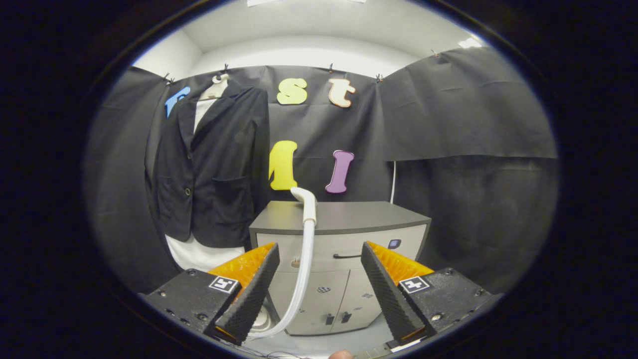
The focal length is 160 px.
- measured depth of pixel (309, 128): 0.93 m.
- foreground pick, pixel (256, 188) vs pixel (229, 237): Pixel (229, 237).
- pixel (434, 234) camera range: 0.70 m.
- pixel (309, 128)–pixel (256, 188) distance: 0.62 m.
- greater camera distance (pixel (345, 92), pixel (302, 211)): Pixel (345, 92).
